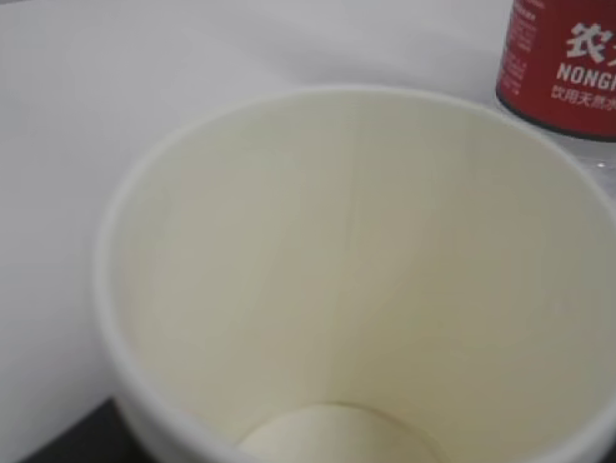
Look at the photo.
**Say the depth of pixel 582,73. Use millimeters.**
around 191 mm

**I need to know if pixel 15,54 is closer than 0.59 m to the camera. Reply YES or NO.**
YES

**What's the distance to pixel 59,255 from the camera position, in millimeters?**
around 194 mm

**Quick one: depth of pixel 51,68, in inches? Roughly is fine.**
around 11 in

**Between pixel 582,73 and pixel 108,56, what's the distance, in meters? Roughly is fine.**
around 0.22 m

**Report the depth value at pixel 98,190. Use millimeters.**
around 221 mm

